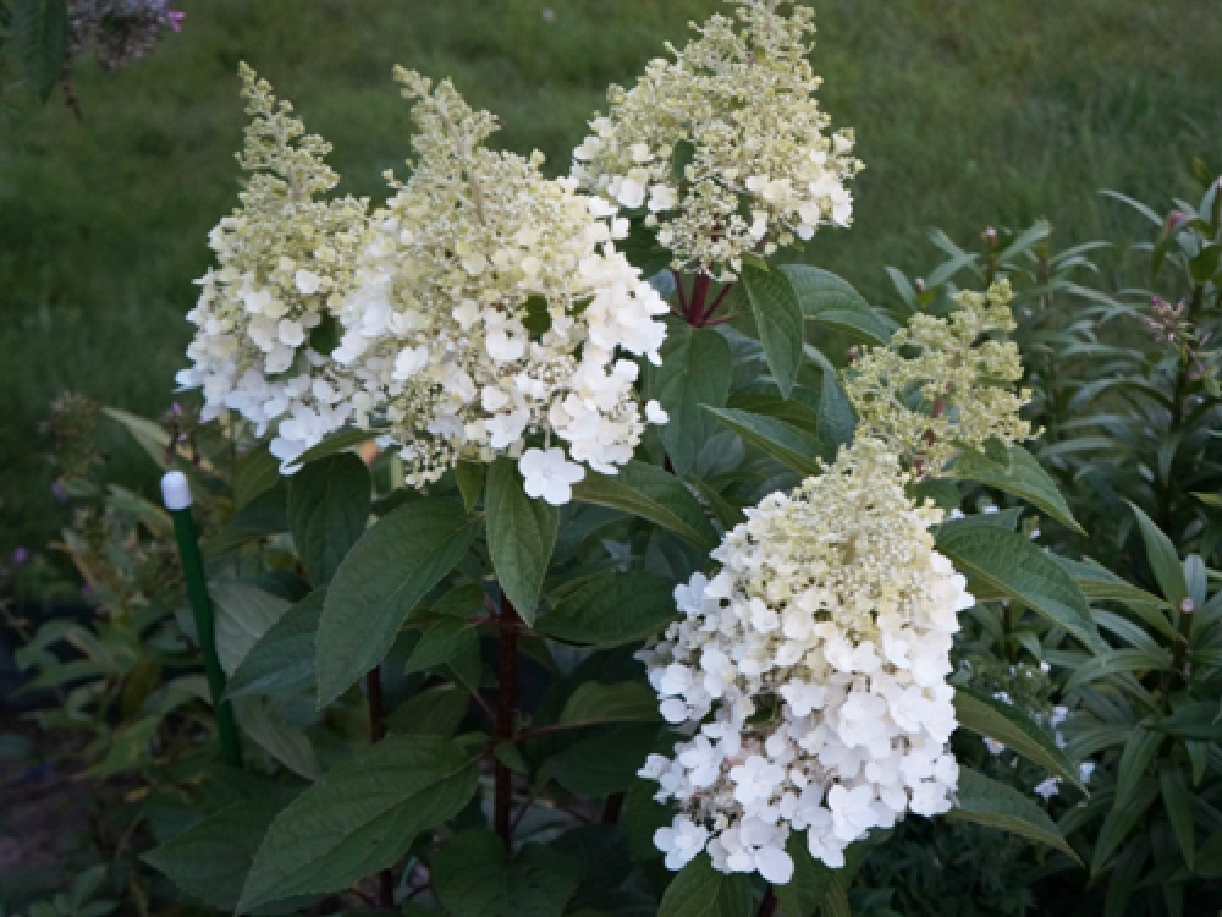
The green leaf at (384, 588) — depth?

39 inches

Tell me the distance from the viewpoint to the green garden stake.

49 inches

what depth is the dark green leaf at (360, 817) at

41 inches

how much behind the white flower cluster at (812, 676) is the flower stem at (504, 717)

8 inches

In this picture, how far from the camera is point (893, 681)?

35 inches

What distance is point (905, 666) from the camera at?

35 inches

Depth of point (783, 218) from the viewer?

43 inches

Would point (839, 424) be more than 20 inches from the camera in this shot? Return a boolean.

true

